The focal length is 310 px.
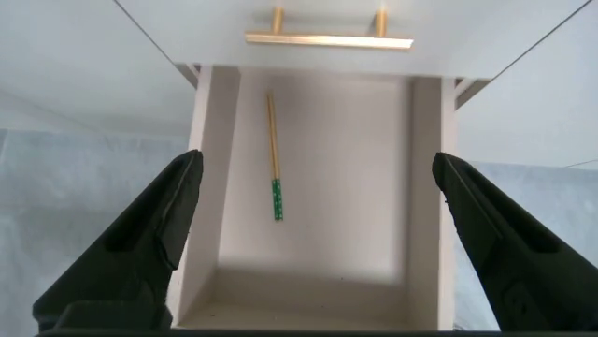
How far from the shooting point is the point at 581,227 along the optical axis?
80.1cm

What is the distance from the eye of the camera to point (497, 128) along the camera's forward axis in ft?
1.685

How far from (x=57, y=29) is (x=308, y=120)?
0.364 m

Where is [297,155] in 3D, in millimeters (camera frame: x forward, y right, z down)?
(551, 0, -23)

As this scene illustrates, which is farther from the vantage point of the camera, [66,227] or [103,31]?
[66,227]

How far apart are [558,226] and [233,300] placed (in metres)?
0.867

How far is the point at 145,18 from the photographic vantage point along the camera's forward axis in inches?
10.85

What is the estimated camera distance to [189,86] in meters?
0.431

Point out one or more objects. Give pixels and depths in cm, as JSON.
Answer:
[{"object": "open drawer", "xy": [422, 187], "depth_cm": 45.4}, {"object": "wooden chopstick", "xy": [275, 154], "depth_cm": 54.8}]

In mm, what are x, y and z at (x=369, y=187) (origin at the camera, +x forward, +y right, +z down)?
(527, 124, 32)

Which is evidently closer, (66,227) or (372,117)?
(372,117)

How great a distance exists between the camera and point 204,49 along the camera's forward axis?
32.2cm

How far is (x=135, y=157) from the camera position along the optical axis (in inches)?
37.04

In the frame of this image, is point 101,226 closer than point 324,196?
No

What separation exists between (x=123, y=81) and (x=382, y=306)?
51.1cm

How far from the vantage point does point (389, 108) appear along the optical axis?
1.785ft

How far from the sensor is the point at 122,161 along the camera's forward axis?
3.096ft

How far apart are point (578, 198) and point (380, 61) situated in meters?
0.840
